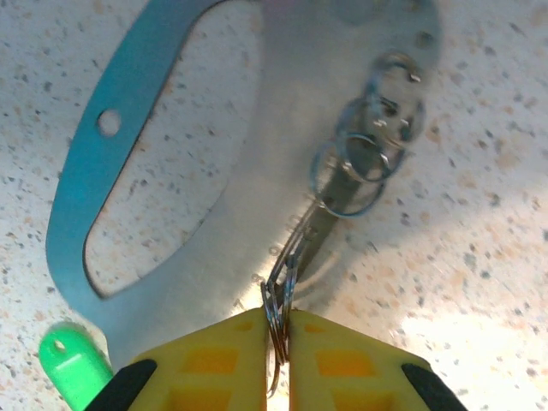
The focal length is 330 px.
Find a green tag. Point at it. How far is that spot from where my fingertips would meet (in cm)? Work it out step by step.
Where the fingertips would meet: at (278, 327), depth ≈ 9.3 cm
Green tag: at (73, 363), depth ≈ 11.5 cm
Forward = object depth - fingertip depth = 11.5 - 9.3 = 2.2 cm
Right of the fingertips ≈ -7.1 cm
Down from the fingertips ≈ 2.1 cm
Straight-line distance = √(forward² + right² + down²) = √(2.2² + (-7.1)² + 2.1²) = 7.7 cm
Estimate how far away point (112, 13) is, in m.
0.098
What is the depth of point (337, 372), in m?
0.066
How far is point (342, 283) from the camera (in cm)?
10.0
